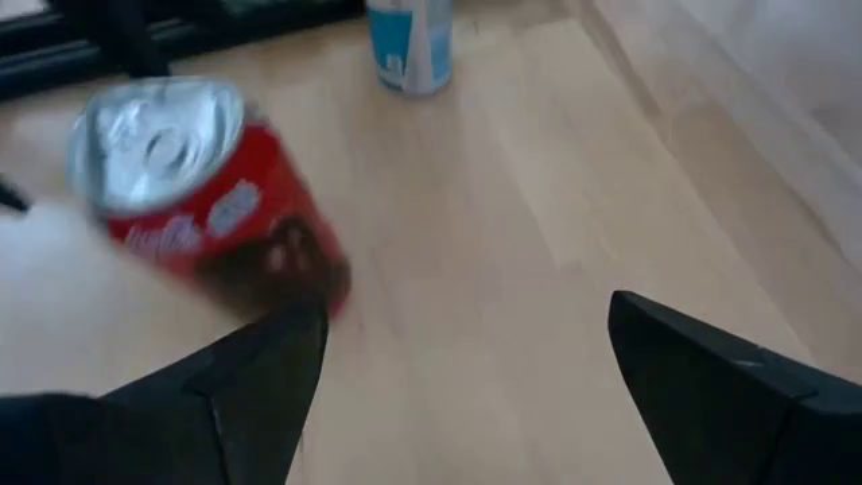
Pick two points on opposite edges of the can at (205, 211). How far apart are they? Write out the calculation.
Real size ≈ 5.5 cm
Opposite edges: (147, 258), (284, 149)
Apparent size = √((284 - 147)² + (258 - 149)²) = 175 px
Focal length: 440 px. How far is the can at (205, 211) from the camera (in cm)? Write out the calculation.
Depth = focal length × real size / apparent size = 440 × 5.5 / 175 = 13.8 cm
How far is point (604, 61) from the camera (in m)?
0.31
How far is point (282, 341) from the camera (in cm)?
7.8
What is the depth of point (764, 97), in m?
0.28
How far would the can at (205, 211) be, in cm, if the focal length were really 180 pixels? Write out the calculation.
Depth = focal length × real size / apparent size = 180 × 5.5 / 175 = 5.7 cm
